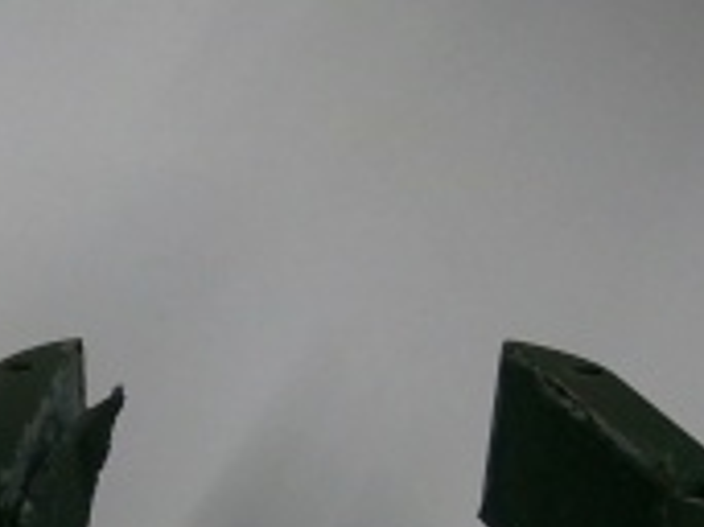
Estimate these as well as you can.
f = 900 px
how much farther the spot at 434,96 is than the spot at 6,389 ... 174 millimetres
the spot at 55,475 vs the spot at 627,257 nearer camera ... The spot at 55,475
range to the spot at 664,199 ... 251 millimetres
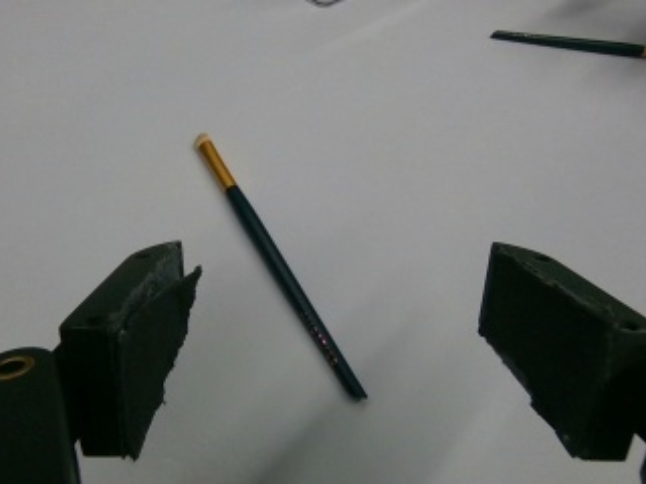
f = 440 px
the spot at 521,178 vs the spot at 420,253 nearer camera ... The spot at 420,253
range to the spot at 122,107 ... 238 millimetres
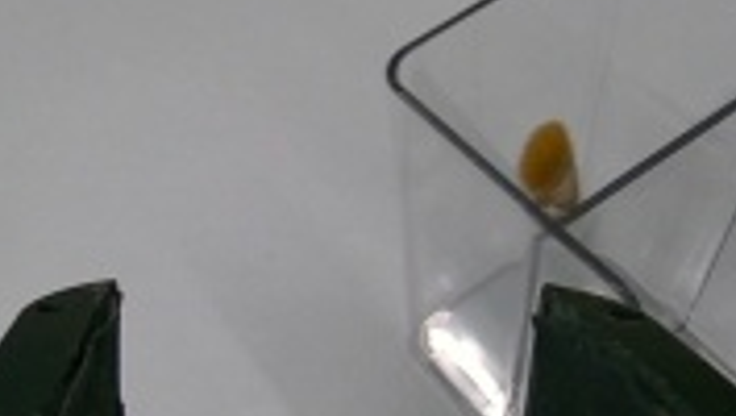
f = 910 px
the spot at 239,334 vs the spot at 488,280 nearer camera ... The spot at 488,280
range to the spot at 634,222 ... 170 millimetres
